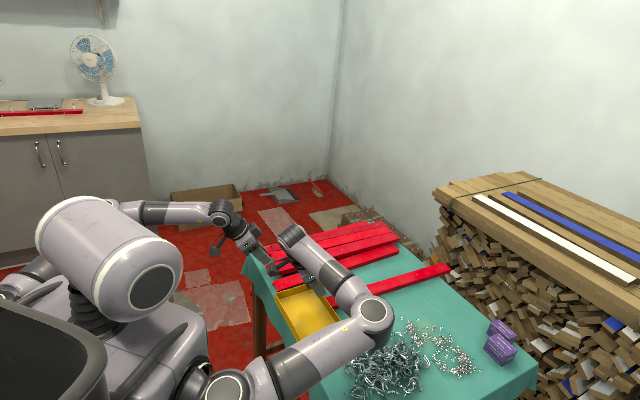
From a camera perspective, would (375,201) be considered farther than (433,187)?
Yes

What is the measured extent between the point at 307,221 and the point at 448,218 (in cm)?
158.4

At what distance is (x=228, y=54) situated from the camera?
8.438 feet

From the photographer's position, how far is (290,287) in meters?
1.10

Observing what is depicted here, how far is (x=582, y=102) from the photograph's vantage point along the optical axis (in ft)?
4.76

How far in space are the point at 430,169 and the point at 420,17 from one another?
3.045 ft

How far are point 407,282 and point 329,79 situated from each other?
7.589 feet

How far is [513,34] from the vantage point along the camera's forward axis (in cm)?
165.6

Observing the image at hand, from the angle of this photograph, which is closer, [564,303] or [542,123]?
[564,303]

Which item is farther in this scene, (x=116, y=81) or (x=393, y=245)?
(x=116, y=81)

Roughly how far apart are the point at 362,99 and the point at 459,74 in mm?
949

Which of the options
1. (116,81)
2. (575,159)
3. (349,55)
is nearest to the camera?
(575,159)

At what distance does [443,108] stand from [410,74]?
364mm

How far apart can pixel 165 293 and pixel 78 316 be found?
0.504ft

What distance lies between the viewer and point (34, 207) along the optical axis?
6.400 ft

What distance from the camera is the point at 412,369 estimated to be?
89.6 cm

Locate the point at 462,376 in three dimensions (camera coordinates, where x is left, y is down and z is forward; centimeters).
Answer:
(-36.2, 44.8, 89.0)

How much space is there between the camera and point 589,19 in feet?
4.54

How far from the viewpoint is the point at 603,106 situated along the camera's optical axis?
1.39m

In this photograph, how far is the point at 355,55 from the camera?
2.78 metres

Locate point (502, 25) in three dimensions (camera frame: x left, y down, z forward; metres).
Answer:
(-0.882, -0.843, 1.695)

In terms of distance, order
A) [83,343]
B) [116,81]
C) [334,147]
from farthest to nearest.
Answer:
[334,147]
[116,81]
[83,343]

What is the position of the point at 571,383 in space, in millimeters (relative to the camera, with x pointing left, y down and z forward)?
(-667, 486, 930)
